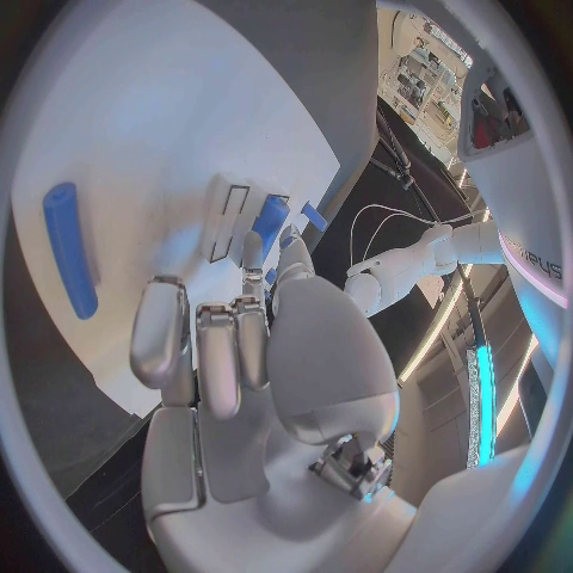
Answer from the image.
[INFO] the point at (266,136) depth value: 0.098 metres.
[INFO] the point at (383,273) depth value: 0.334 metres.
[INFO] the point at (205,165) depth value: 0.076 metres.
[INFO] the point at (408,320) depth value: 0.896 metres.
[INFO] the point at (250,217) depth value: 0.124 metres.
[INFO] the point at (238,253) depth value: 0.142 metres.
